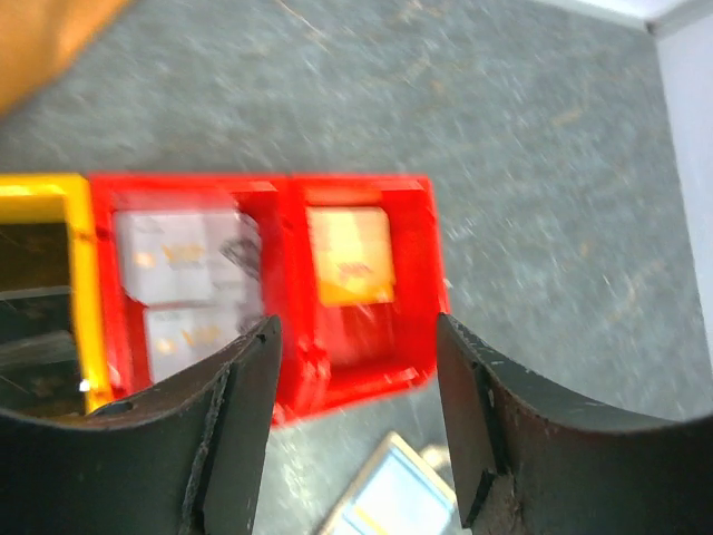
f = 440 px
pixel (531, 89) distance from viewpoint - 0.547 m
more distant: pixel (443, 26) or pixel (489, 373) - pixel (443, 26)
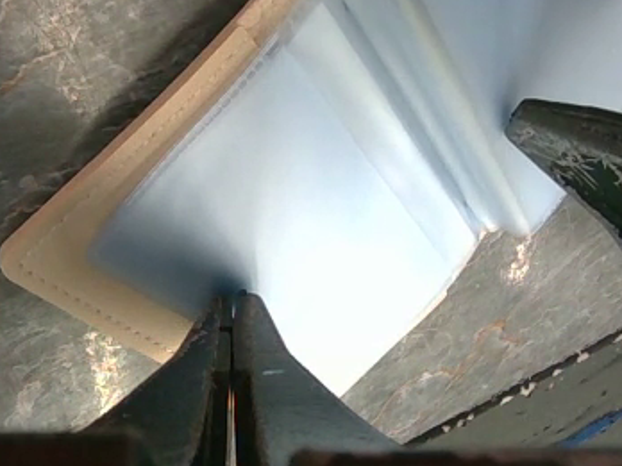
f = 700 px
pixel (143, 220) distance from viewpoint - 0.125 m
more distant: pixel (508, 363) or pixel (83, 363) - pixel (508, 363)
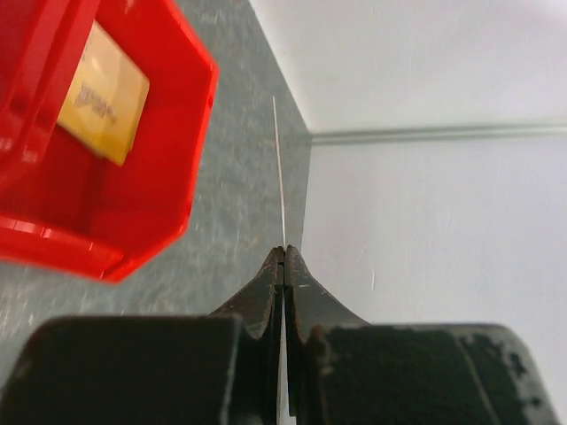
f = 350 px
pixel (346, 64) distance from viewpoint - 0.664 m
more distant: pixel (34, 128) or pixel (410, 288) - pixel (410, 288)
